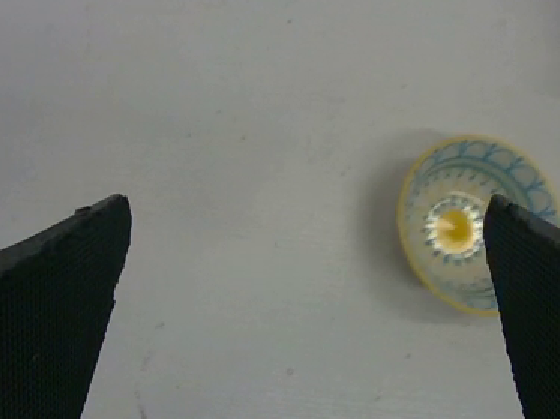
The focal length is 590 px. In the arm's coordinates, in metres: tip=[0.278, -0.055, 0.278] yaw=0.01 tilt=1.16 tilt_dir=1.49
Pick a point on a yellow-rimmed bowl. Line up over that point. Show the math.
Yellow-rimmed bowl: pixel (451, 182)
Going straight down, the gripper lands at: (232, 292)
Gap right in the image ≈ 0.159 m
Gap up in the image ≈ 0.082 m
Image right, in the arm's axes = (cos(yaw), sin(yaw)) = (cos(0.01), sin(0.01)) = (1.000, 0.010)
Image up, in the arm's axes = (-sin(yaw), cos(yaw)) = (-0.010, 1.000)
Move = gap right × image right + gap up × image up = 0.159 × (1.000, 0.010) + 0.082 × (-0.010, 1.000) = (0.158, 0.084) m
Goal = tip + move = (0.278, -0.055) + (0.158, 0.084) = (0.436, 0.029) m
Distance to move = √(0.158² + 0.084²) = 0.179 m
Lined up to begin with (within 0.02 m)? 0.179 ≥ 0.02, so no
